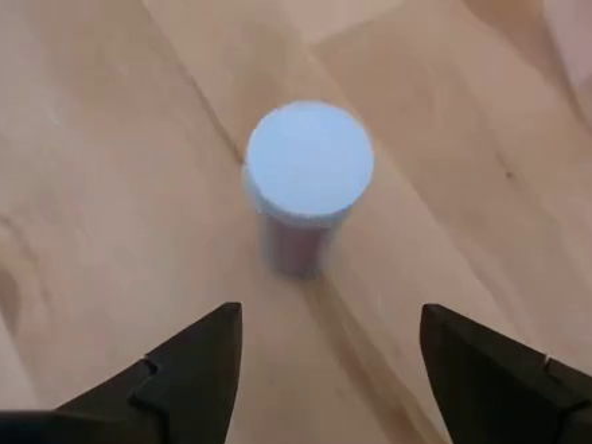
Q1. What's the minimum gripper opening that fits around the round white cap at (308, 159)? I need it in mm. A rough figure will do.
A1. 26 millimeters

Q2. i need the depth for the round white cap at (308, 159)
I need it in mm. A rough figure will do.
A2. 88 millimeters

